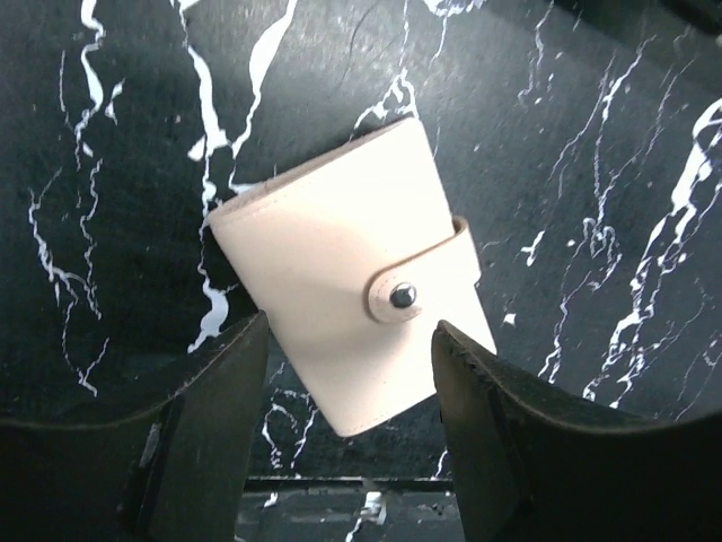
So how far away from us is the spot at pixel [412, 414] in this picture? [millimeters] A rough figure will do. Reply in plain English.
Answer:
I'd say 210 millimeters.
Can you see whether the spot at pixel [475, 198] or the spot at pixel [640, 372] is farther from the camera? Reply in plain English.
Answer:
The farther one is the spot at pixel [640, 372].
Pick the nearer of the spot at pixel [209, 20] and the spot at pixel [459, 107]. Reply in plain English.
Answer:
It's the spot at pixel [209, 20].
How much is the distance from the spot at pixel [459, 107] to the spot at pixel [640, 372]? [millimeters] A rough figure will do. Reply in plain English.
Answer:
Best guess: 188 millimeters.
